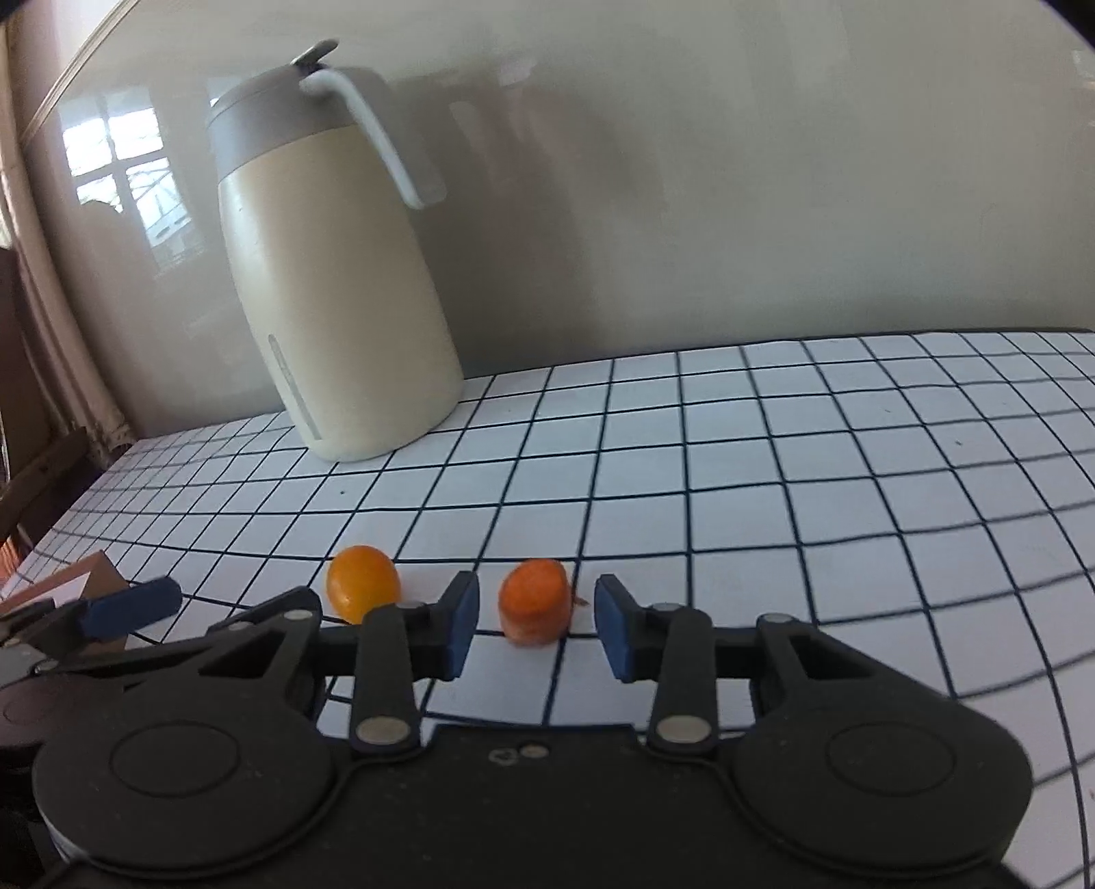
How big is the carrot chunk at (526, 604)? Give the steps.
Real size ≈ 2.7 cm
Edges: (498, 609), (573, 596)
Apparent size = √((573 − 498)² + (609 − 596)²) = 76 px
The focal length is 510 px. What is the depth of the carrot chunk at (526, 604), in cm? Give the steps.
Depth = focal length × real size ÷ apparent size = 510 × 2.7 ÷ 76 = 18.1 cm
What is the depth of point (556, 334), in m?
0.41
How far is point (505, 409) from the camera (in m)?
0.35
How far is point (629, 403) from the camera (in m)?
0.31
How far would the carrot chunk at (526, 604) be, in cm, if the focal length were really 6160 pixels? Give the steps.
Depth = focal length × real size ÷ apparent size = 6160 × 2.7 ÷ 76 = 218.8 cm
